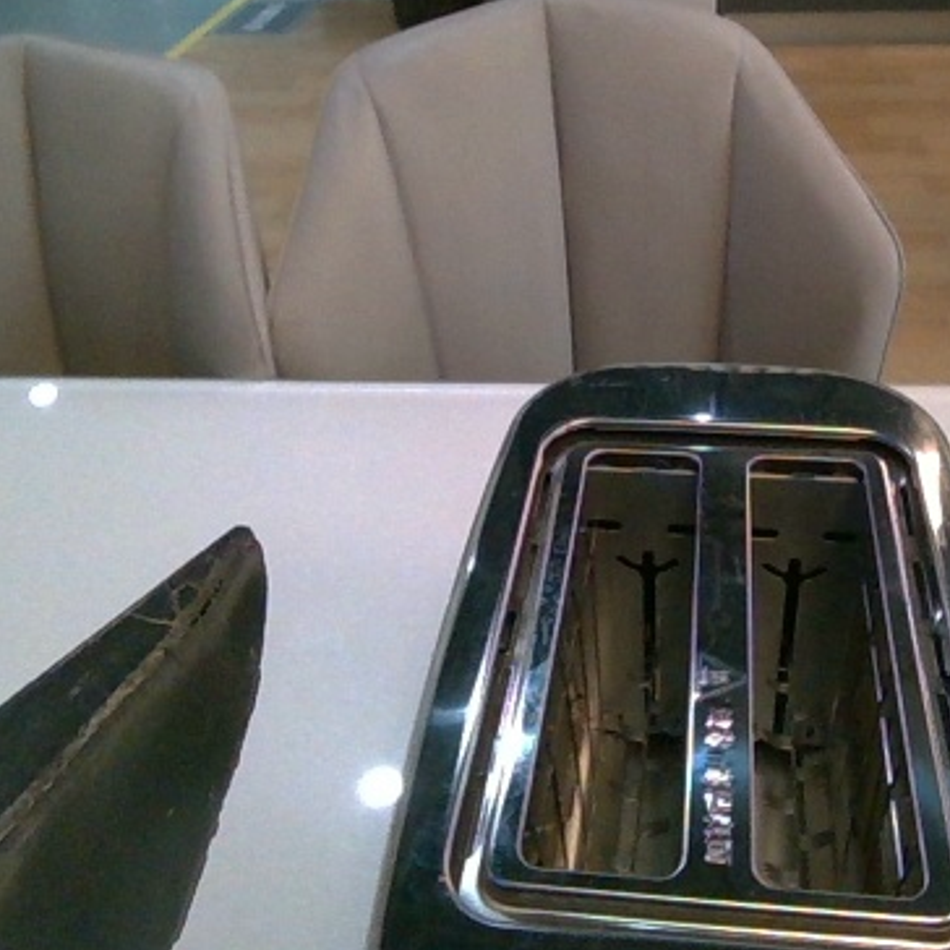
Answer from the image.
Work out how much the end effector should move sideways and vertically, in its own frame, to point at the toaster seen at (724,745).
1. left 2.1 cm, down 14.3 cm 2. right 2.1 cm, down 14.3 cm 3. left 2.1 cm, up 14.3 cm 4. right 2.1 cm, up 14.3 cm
2
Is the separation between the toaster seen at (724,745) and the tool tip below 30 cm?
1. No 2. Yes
2
